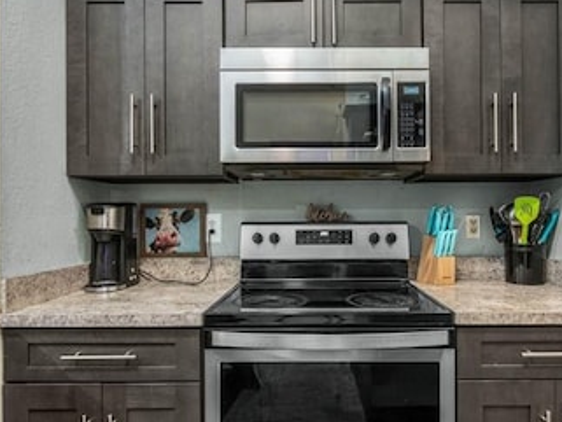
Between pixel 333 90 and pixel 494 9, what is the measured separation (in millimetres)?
727

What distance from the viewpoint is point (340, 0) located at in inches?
74.4

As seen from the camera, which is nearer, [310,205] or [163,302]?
[163,302]

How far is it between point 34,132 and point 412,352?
1.48 meters

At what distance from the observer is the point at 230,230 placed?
7.49 ft

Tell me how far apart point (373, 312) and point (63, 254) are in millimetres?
1228

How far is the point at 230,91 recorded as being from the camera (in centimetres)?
184

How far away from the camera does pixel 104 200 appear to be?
229 cm

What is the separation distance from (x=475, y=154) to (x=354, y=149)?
0.51m

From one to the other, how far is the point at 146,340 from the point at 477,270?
1.45m

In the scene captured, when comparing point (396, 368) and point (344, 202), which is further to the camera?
point (344, 202)

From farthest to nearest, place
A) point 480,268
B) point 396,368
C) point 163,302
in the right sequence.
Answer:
1. point 480,268
2. point 163,302
3. point 396,368

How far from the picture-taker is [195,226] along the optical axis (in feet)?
7.52

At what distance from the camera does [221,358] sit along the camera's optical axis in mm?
1521

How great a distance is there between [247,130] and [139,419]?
1.04 m

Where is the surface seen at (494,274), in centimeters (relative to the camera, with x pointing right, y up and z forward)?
(98, -29, 215)

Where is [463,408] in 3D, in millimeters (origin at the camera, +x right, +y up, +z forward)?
(569, -614, 1469)

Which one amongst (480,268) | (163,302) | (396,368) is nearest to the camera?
(396,368)

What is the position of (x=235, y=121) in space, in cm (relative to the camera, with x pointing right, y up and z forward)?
(-16, 33, 183)

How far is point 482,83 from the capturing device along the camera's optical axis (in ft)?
6.15

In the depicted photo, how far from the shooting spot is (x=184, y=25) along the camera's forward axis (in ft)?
6.41

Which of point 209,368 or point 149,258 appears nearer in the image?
point 209,368

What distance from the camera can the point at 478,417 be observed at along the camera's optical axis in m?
1.46
